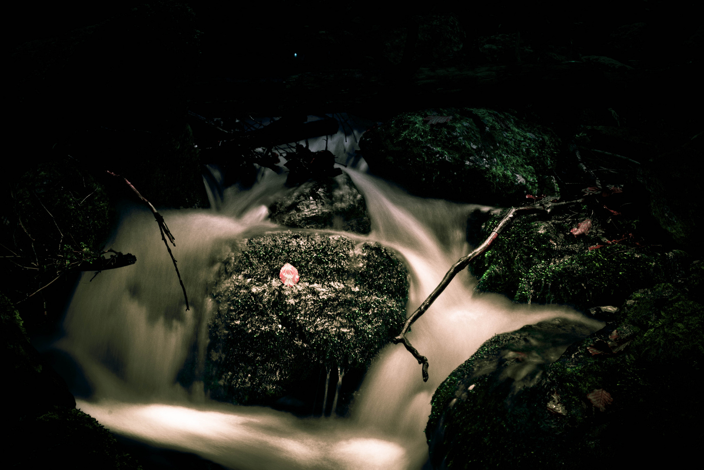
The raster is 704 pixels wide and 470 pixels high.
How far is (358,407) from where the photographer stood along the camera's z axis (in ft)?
9.41

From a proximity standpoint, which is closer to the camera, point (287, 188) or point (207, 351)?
point (207, 351)

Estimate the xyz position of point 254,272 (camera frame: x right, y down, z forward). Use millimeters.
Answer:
(-924, 354, 3084)

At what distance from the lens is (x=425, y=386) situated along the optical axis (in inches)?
115

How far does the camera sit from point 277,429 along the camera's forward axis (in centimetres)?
269

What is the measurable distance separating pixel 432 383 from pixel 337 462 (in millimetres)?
1031

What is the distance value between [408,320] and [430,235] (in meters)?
1.78

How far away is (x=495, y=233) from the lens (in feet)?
10.9

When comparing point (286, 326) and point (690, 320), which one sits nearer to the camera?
point (690, 320)

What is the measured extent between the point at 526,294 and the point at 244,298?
2679mm

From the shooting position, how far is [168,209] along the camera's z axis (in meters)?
3.65

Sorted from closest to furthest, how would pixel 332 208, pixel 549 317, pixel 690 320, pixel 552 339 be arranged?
pixel 690 320
pixel 552 339
pixel 549 317
pixel 332 208

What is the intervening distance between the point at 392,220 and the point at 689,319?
9.35 feet

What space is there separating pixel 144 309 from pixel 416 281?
8.83 ft

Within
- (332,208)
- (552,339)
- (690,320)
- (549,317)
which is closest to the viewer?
(690,320)

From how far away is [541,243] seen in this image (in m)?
3.39

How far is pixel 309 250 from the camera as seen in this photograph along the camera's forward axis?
128 inches

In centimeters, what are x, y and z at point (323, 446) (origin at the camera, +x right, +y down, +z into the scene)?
(-23, 170, 263)

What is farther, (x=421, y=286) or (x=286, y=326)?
(x=421, y=286)

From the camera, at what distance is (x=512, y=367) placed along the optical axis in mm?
2248

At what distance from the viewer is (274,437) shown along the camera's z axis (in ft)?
8.63

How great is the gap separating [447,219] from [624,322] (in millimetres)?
2409

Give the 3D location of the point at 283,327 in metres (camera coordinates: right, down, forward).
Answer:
(-0.61, 0.82, 2.88)
